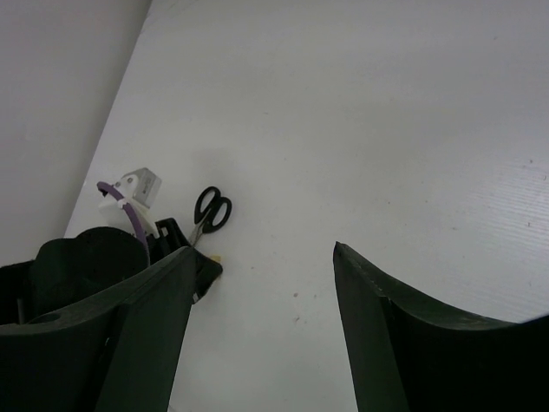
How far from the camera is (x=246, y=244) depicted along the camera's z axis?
45.2cm

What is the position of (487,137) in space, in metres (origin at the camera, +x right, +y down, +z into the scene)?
(0.210, -0.067, 0.333)

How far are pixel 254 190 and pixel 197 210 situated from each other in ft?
0.32

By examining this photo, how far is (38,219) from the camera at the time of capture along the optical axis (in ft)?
2.19

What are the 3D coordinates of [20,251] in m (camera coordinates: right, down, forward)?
(-0.488, 0.088, 0.653)

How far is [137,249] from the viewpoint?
0.27 meters

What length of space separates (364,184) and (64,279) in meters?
0.30

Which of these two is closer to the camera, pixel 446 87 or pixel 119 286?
pixel 119 286

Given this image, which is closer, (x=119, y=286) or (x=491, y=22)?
(x=119, y=286)

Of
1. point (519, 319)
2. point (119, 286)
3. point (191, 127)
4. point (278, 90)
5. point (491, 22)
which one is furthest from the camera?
point (191, 127)

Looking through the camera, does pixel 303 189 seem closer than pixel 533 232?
No

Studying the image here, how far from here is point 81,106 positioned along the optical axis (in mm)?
685

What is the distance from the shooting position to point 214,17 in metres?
0.60

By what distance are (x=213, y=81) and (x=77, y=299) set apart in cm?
42.0

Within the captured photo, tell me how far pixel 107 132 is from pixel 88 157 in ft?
0.25

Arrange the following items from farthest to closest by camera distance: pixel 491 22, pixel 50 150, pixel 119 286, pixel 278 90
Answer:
pixel 50 150 → pixel 278 90 → pixel 491 22 → pixel 119 286

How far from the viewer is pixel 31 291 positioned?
251mm

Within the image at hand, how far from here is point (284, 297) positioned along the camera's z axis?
0.41 m

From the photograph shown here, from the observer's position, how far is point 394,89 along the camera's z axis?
15.53 inches

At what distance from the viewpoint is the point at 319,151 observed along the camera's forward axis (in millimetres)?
427

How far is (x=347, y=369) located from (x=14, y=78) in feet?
2.29

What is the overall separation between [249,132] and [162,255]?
8.90 inches

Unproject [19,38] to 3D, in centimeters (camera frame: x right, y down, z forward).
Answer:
(-43.8, -28.7, 58.7)
